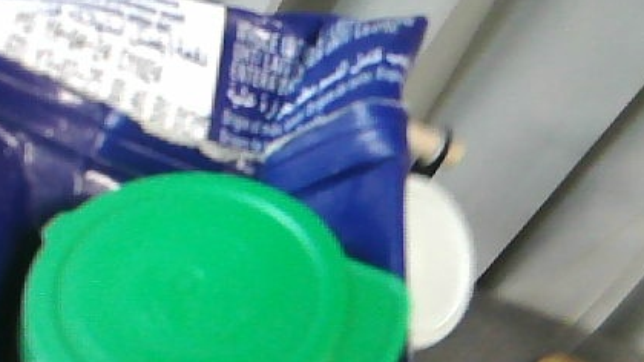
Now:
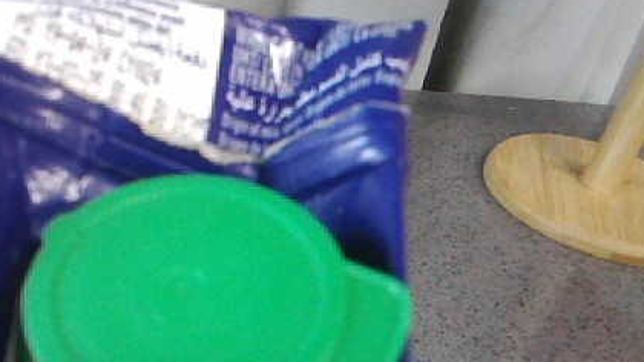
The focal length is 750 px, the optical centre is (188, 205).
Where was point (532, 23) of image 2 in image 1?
[569, 265]
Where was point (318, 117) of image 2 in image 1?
moved
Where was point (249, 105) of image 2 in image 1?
moved
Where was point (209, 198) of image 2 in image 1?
moved
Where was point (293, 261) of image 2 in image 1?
moved
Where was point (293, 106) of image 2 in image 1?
moved
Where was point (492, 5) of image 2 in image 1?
[547, 244]
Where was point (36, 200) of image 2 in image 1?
moved
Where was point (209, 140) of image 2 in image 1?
moved
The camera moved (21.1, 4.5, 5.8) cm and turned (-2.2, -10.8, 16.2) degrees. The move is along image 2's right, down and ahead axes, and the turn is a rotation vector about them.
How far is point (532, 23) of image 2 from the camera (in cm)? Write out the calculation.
Match in image 1: (569, 265)
Lens distortion: small
With the camera's turn undone = (569, 265) rotated by (2.2, 10.8, -16.2) degrees = (764, 98)
Shift in x = 764 - 532 = 232 px
Pixels from centre = 764 - 188 = 576 px
Depth = (focal length × move right - pixels from centre × move ahead) / shift = (750 × 21.1 - 576 × 5.8) / 232 = (15825 - 3340.8) / 232 = 12484.2 / 232 = 53.8 cm
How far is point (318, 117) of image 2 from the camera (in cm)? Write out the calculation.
Match in image 1: it moved, so can't triangulate
Depth ≈ 8.4 cm
